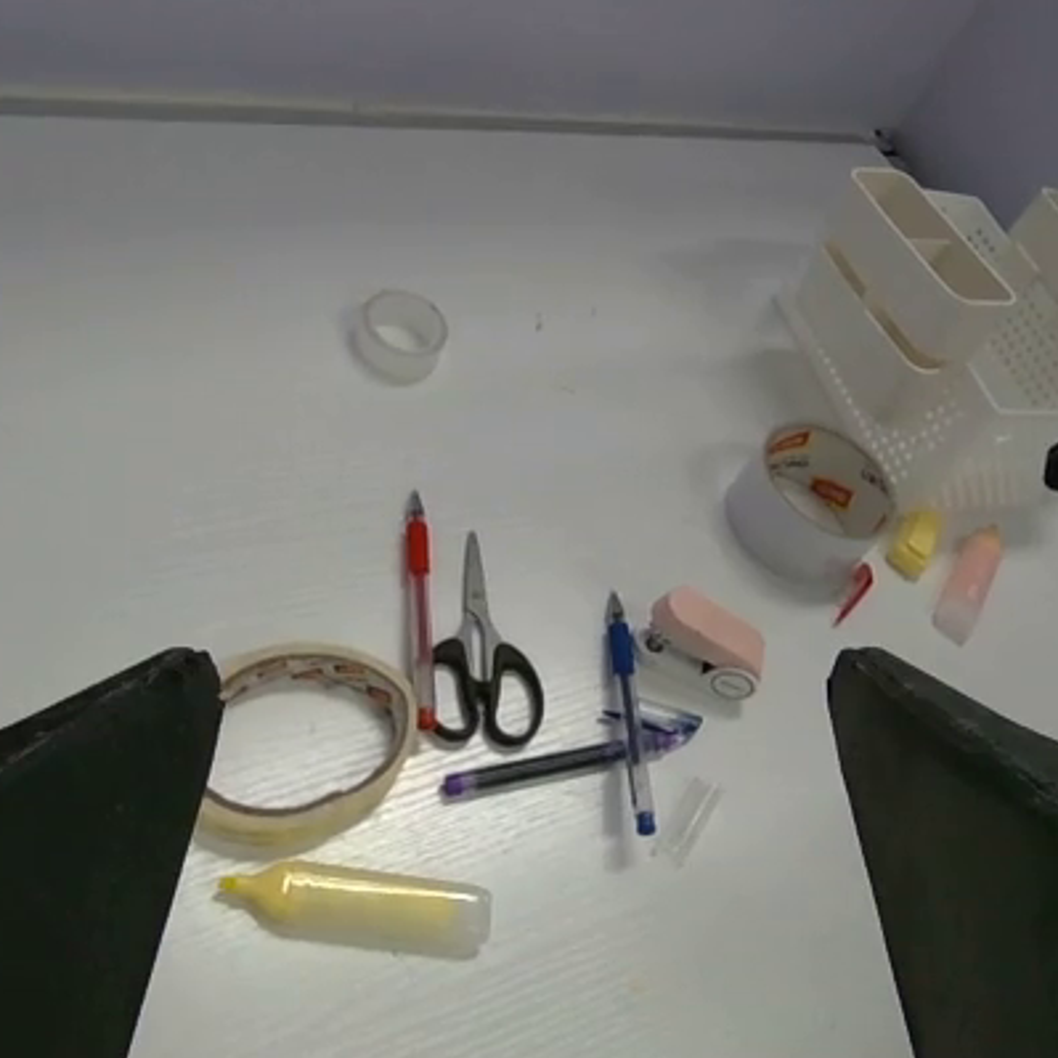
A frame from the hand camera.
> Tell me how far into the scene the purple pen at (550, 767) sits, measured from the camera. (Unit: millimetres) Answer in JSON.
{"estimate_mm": 454}
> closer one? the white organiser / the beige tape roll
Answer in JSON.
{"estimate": "beige tape roll"}
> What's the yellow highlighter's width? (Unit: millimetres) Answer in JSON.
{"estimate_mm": 28}
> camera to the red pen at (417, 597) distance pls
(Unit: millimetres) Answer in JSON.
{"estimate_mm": 480}
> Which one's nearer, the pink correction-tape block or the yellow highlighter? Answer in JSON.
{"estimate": "yellow highlighter"}
